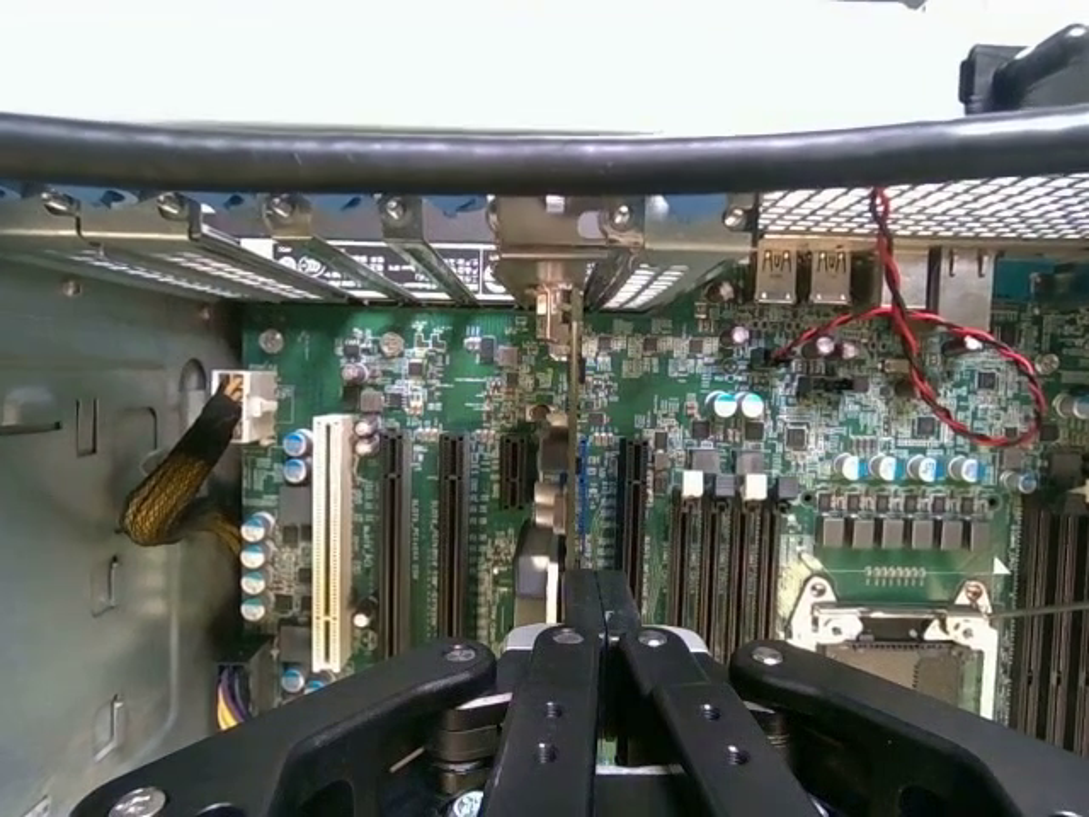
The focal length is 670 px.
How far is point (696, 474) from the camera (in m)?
0.21
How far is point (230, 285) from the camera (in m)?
0.18
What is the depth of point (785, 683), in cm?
10.0
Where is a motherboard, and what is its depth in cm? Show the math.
Position in the image: (792, 501)
Edge pixels: (243, 485), (1024, 505)
Size in the image = √((1024 − 243)² + (505 − 485)²) = 781 px
True size ≈ 27.5 cm
Distance from the camera = focal length × true size / size in the image = 670 × 27.5 / 781 = 23.6 cm
